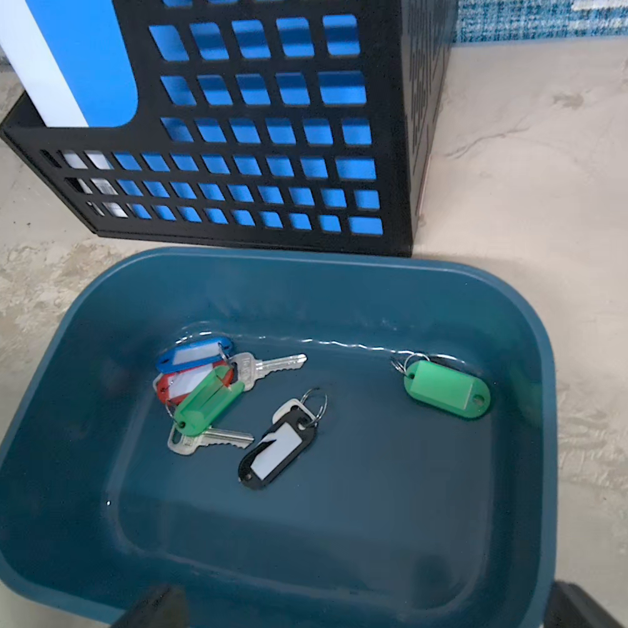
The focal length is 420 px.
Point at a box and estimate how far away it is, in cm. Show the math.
Location: (30, 455)
Edges: (31, 382), (556, 513)
Apparent size = √((556 − 31)² + (513 − 382)²) = 541 px
Physical size ≈ 25.1 cm
Depth = focal length × physical size / apparent size = 420 × 25.1 / 541 = 19.5 cm
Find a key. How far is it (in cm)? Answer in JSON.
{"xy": [277, 447], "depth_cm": 24.3}
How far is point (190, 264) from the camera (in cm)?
24.7
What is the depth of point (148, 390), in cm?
27.6
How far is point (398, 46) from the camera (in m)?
0.178
